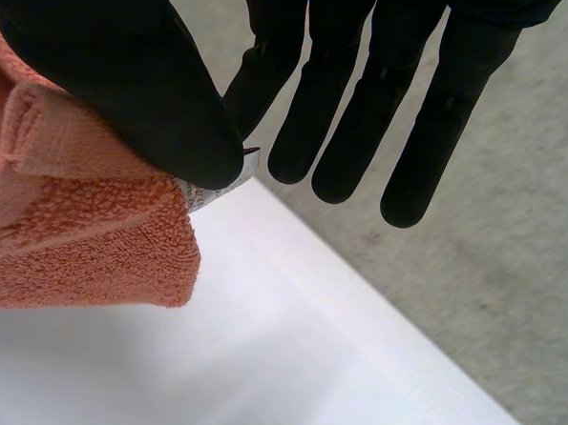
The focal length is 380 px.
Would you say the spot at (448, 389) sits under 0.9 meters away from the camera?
yes
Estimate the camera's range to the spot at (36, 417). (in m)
0.271
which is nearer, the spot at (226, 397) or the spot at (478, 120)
spot at (226, 397)
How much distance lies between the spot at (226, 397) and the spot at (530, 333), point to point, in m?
0.470
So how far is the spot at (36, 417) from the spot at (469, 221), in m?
0.577
